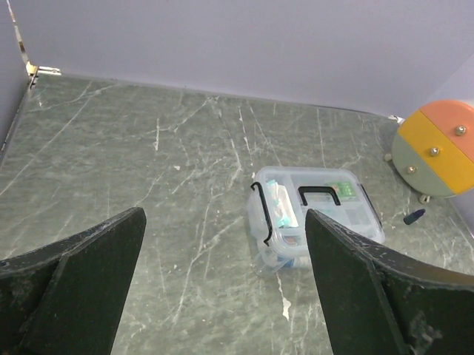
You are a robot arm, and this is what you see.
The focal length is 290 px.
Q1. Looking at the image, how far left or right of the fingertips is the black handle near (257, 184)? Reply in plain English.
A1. That's 32 millimeters to the right.

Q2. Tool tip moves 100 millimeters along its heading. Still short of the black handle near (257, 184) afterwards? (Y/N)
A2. Y.

